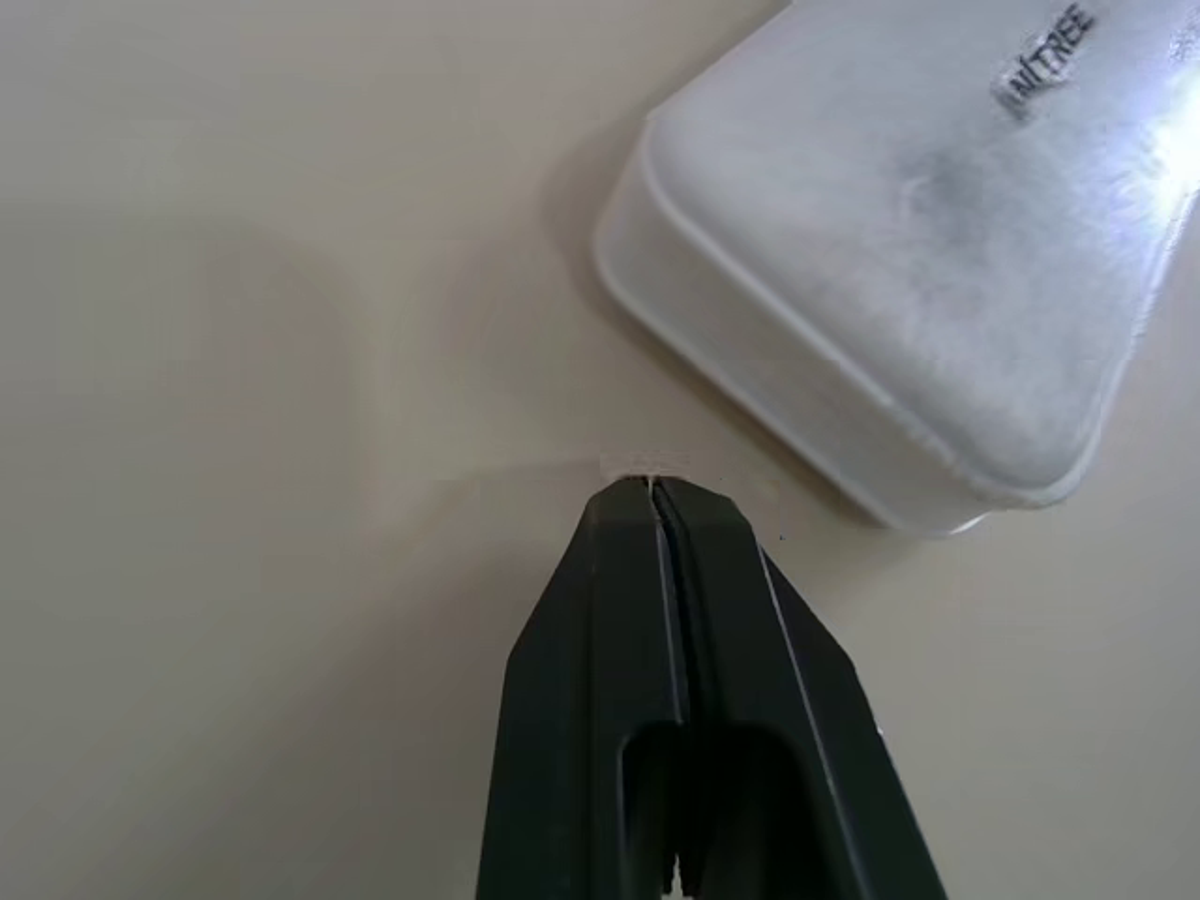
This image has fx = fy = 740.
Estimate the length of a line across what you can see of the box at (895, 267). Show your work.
True span ~ 8.8 cm
Opposite edges: (597, 267), (1169, 267)
Span in the image = 1169 - 597 = 572 px
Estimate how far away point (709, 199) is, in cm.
9.3
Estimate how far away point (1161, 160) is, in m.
0.12
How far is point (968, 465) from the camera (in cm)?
9.4
